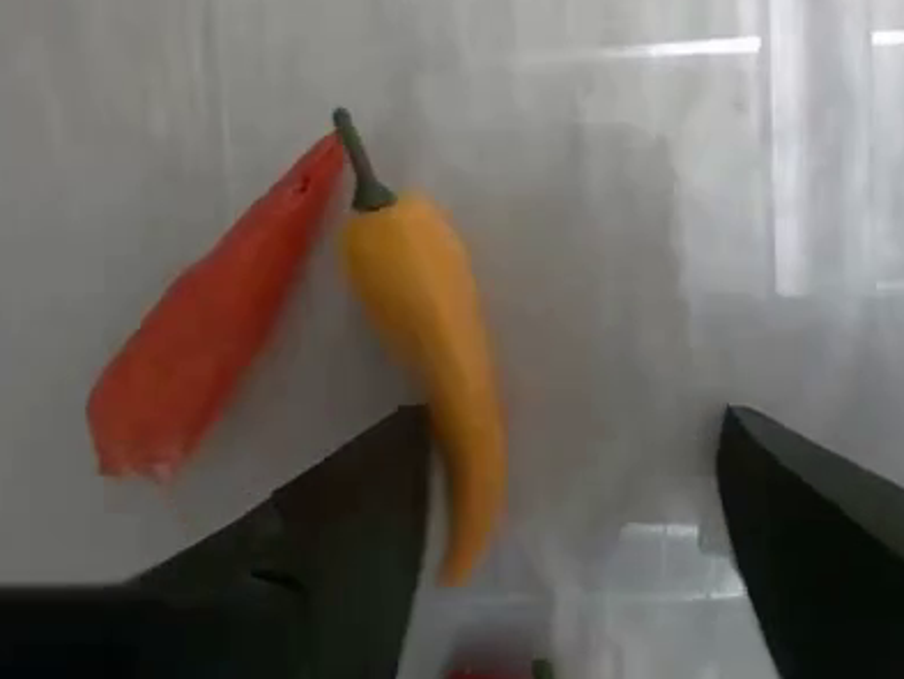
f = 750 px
The lateral correction needed for the orange carrot stick near x=210, y=325 is to the left.
To be aimed dead at the orange carrot stick near x=210, y=325, I should move in my camera view up.
The distance from the camera to the orange carrot stick near x=210, y=325 is 10 centimetres.
